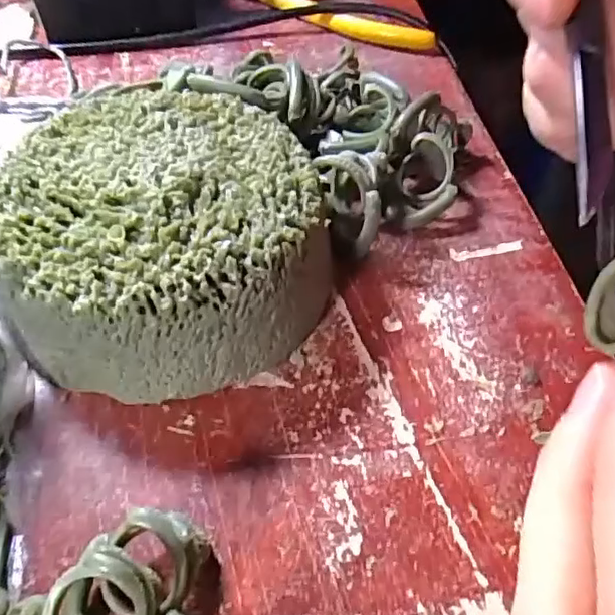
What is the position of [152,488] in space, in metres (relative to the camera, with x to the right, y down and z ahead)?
(-0.043, 0.050, 0.166)

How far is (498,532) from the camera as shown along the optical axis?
15.7 centimetres

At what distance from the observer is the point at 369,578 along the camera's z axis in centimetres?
15.1

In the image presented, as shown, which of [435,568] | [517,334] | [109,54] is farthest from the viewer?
[109,54]

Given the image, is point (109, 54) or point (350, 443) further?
point (109, 54)

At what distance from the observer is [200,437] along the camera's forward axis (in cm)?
17.6

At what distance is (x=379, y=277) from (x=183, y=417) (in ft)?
0.278

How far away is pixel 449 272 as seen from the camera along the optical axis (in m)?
0.217

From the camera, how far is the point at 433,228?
0.761 feet

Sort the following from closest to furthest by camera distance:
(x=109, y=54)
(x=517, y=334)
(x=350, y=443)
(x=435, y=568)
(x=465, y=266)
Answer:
(x=435, y=568)
(x=350, y=443)
(x=517, y=334)
(x=465, y=266)
(x=109, y=54)

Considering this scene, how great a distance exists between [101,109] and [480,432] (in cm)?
16.2

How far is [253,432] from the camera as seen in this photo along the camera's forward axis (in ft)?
0.579

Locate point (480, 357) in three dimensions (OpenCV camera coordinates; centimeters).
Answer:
(5.8, 1.6, 19.3)

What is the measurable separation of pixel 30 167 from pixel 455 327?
14.5cm

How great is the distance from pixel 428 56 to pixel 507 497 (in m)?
0.242

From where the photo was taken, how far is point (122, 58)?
1.002 feet

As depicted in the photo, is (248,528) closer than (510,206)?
Yes

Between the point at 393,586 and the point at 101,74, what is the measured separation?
272 mm

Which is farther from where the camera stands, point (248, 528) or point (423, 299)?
point (423, 299)

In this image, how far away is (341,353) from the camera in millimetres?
195

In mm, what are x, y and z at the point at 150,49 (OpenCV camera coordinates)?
(-82, -135, 312)

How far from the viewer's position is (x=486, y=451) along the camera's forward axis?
17.2cm
